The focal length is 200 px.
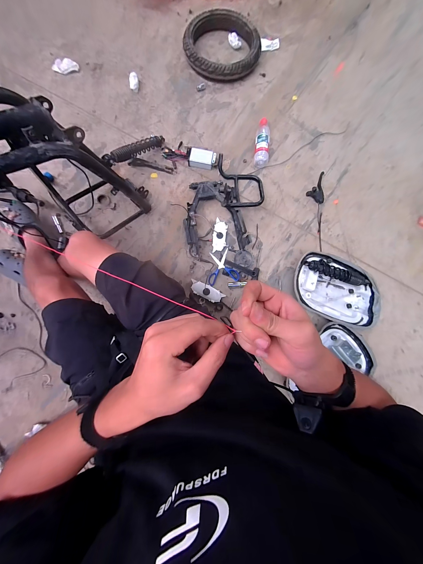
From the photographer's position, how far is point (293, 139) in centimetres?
90.2

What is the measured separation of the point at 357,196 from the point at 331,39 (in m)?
0.815

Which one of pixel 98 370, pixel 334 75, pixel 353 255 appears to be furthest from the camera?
pixel 334 75

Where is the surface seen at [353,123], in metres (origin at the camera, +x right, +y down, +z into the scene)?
(0.656, -0.735, 0.907)

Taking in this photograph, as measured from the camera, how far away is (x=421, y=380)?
77.1 centimetres

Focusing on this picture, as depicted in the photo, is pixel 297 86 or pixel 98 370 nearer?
pixel 98 370

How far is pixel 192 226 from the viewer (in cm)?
78.7

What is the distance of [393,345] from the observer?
79.1cm

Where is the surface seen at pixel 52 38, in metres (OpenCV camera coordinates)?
(-0.766, -1.176, 0.944)

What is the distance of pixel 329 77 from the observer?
0.930 metres

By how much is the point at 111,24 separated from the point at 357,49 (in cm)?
119.7

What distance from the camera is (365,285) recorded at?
79.8 centimetres

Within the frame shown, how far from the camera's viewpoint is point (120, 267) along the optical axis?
45.4 centimetres

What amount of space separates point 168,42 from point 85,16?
1.404 ft

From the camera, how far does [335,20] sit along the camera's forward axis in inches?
37.72

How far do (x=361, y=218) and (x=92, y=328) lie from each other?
3.613ft

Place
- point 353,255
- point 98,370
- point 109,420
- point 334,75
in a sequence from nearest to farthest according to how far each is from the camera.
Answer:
1. point 109,420
2. point 98,370
3. point 353,255
4. point 334,75

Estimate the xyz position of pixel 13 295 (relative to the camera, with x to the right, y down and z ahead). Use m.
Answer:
(-0.777, 0.055, 0.768)

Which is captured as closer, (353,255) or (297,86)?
(353,255)

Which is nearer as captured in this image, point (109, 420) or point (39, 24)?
point (109, 420)

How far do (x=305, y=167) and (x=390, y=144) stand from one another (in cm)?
42.9

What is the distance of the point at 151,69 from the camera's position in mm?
925

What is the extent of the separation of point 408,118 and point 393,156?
6.38 inches
